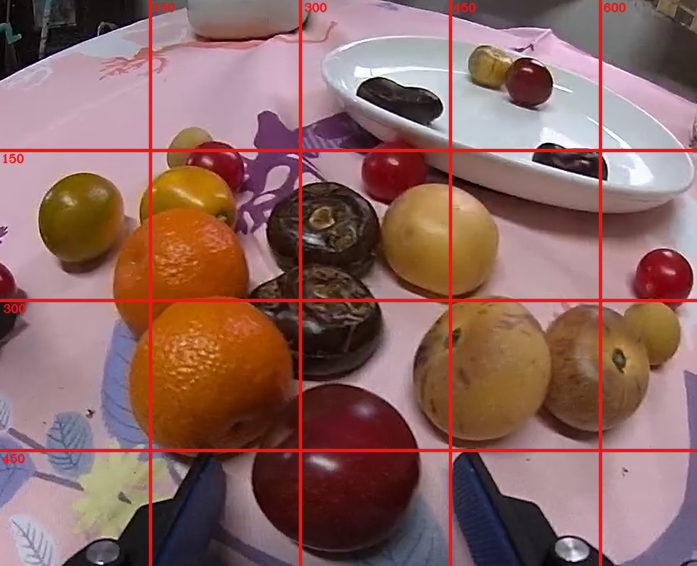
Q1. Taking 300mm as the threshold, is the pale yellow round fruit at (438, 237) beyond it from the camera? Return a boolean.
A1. false

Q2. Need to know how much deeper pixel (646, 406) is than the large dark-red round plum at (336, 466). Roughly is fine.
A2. Looks like 50mm.

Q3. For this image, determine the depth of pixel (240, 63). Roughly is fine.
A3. Around 360mm.

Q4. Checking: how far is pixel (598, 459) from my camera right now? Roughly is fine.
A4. 127mm or so.

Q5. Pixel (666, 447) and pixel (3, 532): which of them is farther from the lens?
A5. Pixel (666, 447) is further away.

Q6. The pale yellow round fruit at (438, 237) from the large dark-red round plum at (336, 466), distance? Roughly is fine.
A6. It's about 97mm.

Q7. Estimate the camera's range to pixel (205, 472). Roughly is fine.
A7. I'd estimate 100mm.

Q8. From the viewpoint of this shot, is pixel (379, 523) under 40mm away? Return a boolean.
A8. false

